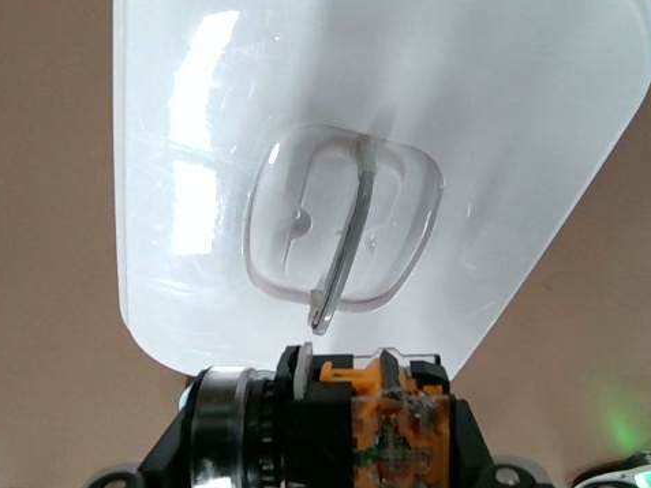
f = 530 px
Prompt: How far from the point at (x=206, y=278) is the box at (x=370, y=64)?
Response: 0.166 meters

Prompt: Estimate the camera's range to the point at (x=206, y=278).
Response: 0.324 meters

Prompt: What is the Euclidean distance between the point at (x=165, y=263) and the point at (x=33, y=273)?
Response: 0.314 meters

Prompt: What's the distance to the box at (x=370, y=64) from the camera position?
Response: 0.227 meters

